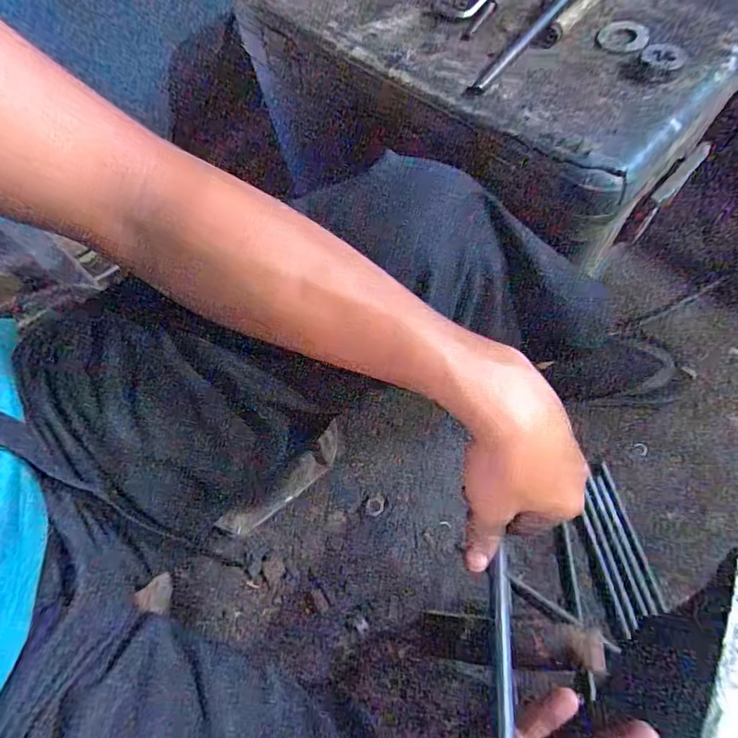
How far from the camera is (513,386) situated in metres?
0.243

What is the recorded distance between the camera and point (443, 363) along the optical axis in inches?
9.56

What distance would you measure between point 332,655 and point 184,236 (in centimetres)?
53.0

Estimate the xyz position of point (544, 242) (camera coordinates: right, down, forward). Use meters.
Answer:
(0.167, -0.120, 0.449)

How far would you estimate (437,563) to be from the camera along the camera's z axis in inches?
23.93

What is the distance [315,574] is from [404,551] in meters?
0.121

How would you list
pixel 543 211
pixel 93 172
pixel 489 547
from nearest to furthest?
pixel 93 172 → pixel 489 547 → pixel 543 211

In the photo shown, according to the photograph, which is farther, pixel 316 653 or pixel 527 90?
pixel 316 653

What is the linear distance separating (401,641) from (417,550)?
10.7 cm

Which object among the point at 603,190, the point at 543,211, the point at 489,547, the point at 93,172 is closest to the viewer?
the point at 93,172

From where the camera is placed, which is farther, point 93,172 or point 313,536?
point 313,536

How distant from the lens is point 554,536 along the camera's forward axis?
613 mm

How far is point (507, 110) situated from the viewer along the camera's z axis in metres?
0.403

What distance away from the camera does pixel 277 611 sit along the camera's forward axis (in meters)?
0.593

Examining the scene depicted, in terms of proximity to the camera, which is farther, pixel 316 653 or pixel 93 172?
pixel 316 653

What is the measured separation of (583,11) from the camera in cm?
43.4

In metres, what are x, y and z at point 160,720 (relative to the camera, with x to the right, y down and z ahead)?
(-0.224, 0.378, 0.508)

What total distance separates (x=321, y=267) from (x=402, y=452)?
0.451m

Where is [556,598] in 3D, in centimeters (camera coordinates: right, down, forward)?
(22.7, 27.8, 57.0)

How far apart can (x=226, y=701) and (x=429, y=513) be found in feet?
1.044

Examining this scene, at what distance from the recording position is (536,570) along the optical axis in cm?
59.5

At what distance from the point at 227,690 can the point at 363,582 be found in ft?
0.635

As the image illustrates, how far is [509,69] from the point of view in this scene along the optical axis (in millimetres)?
419
